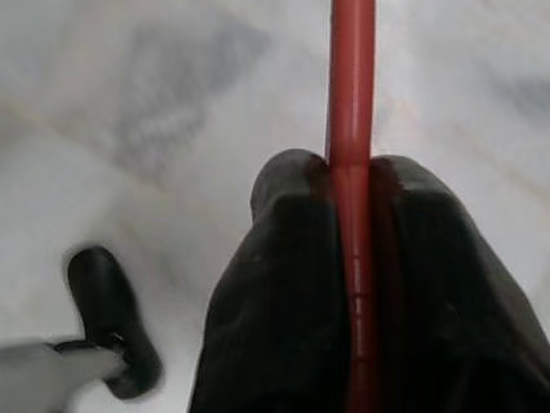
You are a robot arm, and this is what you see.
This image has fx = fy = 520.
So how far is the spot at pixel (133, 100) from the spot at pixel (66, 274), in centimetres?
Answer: approx. 22.4 centimetres
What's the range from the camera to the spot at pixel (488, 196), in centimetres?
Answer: approx. 64.2 centimetres
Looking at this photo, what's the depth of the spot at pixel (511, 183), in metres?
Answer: approx. 0.641 metres
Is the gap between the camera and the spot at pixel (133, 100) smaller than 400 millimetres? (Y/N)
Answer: N
